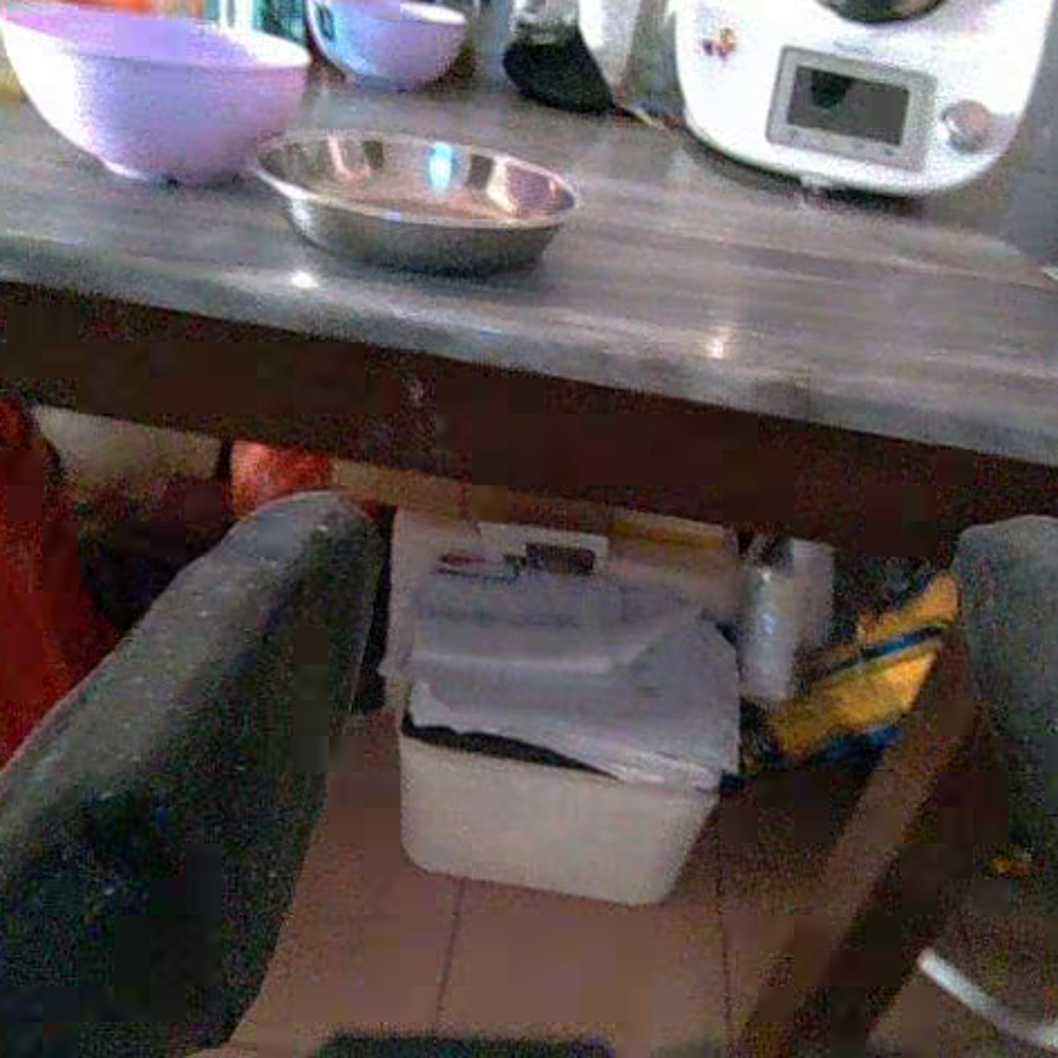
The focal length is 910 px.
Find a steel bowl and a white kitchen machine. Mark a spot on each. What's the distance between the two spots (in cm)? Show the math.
Steel bowl: at (363, 186), depth ≈ 46.0 cm
White kitchen machine: at (860, 86), depth ≈ 69.3 cm
Gap across the image ≈ 36.3 cm
Depth gap = 69.3 - 46.0 = 23.3 cm
Straight-line distance = sqrt(gap across the image^2 + depth gap^2) = sqrt(36.3^2 + 23.3^2) = 43.1 cm
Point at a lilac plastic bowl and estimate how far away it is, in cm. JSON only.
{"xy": [168, 97], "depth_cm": 40.4}
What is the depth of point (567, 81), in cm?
83.5
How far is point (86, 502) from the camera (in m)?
1.029
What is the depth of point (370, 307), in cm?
36.3
